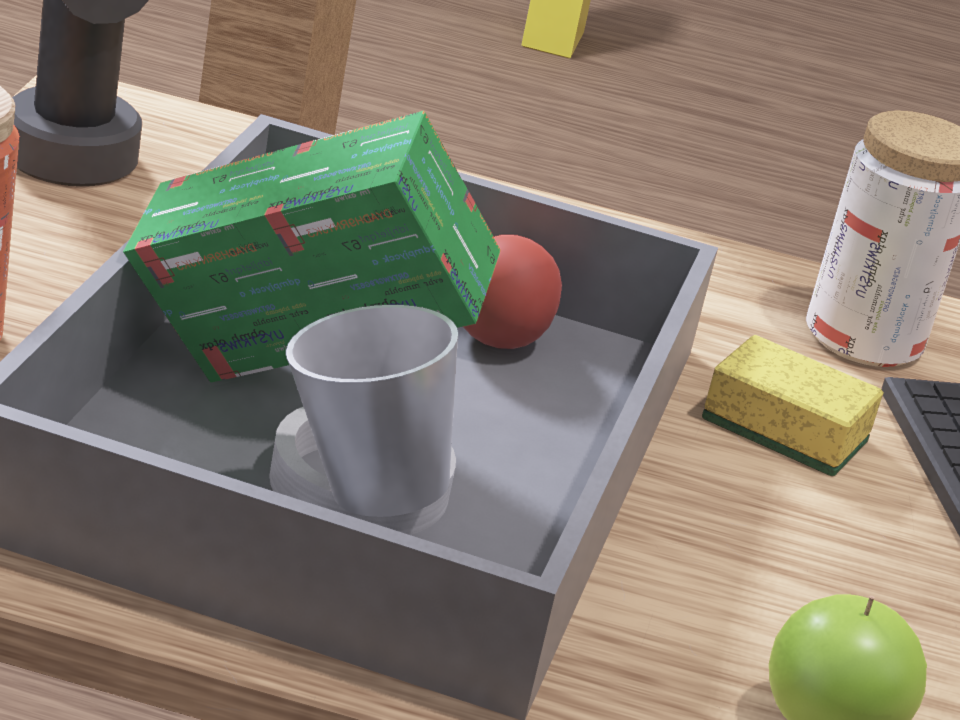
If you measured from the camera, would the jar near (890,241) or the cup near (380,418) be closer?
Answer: Between the cup near (380,418) and the jar near (890,241), the nearer to the camera turns out to be the cup.
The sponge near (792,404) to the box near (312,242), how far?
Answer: The 3D distance between the sponge near (792,404) and the box near (312,242) comes to 0.3 m.
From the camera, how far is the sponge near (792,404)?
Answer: The camera is separated from the sponge near (792,404) by 1.3 m.
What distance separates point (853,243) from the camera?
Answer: Point (853,243) sits 1.4 m from the camera.
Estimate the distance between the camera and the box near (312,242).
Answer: From the viewpoint of this photo, the box near (312,242) is 1.2 m away.
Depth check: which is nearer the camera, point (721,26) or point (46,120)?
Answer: Looking at point (721,26) and point (46,120), the camera sits closer to point (46,120).
